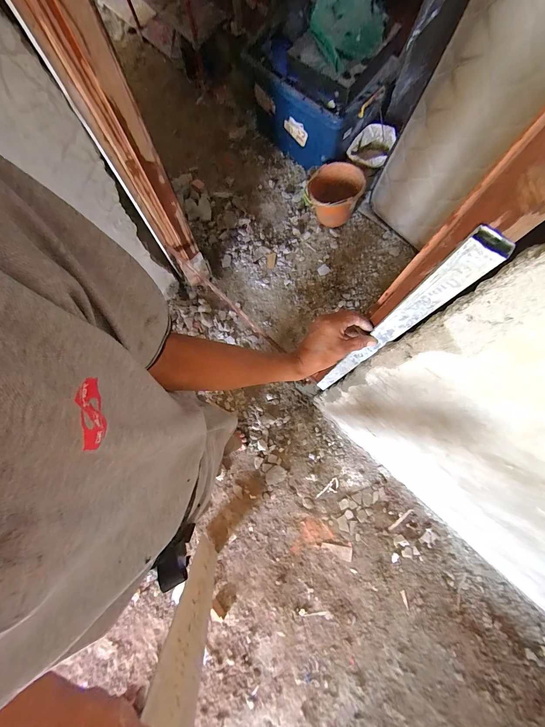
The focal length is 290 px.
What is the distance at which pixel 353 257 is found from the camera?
1.58 metres

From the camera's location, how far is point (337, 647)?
1228 mm

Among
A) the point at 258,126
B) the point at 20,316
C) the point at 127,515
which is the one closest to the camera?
the point at 20,316

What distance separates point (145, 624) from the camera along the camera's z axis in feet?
4.13

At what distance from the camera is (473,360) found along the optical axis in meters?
0.31

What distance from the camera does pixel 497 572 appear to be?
118.0 centimetres

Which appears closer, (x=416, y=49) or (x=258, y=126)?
(x=416, y=49)

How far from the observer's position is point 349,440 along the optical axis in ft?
4.63

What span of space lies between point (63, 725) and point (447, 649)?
1.45m

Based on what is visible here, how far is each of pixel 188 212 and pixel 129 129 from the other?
2.645 feet

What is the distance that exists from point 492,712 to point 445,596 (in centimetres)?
37.3

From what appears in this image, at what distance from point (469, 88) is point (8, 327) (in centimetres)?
158.4

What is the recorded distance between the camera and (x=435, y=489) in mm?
1256

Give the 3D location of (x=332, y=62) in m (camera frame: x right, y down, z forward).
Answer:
(0.255, -1.271, 1.217)

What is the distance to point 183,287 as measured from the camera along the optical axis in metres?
1.48

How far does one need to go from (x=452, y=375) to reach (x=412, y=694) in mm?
1615

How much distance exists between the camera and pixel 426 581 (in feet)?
4.11

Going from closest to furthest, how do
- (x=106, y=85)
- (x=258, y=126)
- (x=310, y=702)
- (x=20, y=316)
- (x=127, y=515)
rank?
(x=20, y=316)
(x=127, y=515)
(x=106, y=85)
(x=310, y=702)
(x=258, y=126)

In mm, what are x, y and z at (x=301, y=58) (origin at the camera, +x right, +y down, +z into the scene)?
(123, -1317, 1245)

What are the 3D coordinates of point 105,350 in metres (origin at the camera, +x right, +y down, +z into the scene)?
(-0.129, -0.010, 0.221)

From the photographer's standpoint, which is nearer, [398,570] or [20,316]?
[20,316]

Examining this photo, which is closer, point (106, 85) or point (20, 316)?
point (20, 316)

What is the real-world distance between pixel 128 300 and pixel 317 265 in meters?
1.43
